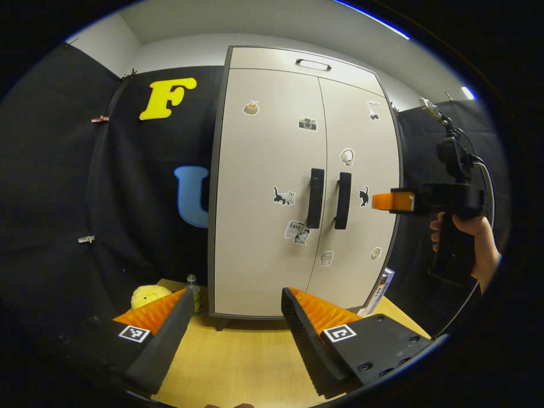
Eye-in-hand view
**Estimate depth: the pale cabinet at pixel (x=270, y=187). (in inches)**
About 16 inches.

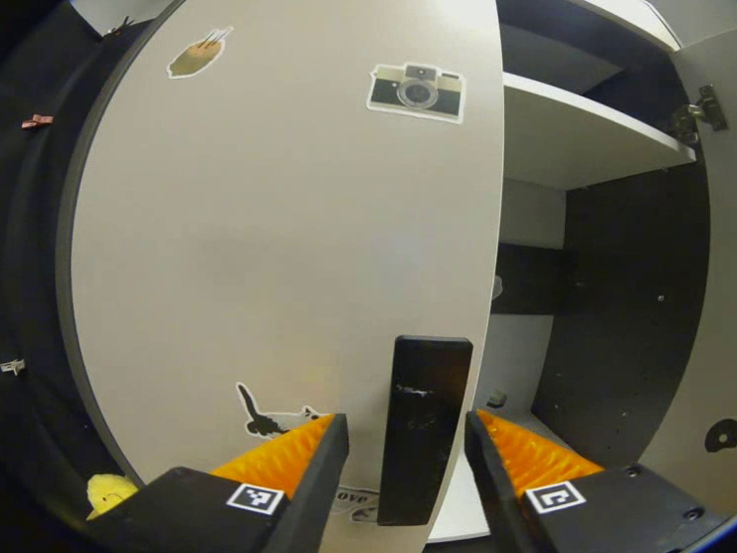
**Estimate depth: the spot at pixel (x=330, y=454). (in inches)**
About 4 inches.

